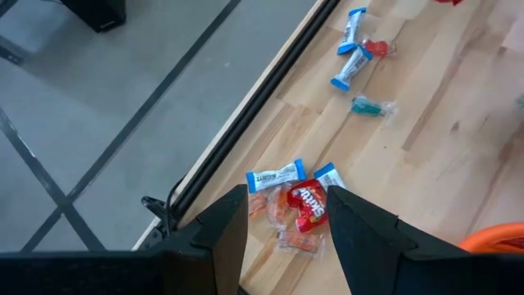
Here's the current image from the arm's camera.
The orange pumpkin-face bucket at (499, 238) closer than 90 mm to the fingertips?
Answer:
no
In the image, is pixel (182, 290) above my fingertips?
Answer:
No.
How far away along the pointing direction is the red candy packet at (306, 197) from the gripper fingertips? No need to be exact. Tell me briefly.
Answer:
233 mm or so.
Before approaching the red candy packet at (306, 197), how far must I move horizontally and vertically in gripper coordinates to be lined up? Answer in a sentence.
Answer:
The sideways and vertical offset from the gripper's axis to the red candy packet at (306, 197) is 48 mm to the right and 134 mm down.
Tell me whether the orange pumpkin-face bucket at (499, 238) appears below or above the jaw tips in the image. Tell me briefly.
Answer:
In the image, the orange pumpkin-face bucket at (499, 238) is below the jaw tips.
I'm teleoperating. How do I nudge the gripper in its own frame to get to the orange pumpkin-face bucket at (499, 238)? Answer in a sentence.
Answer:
Shift 187 mm to the right, 90 mm down and 86 mm forward.
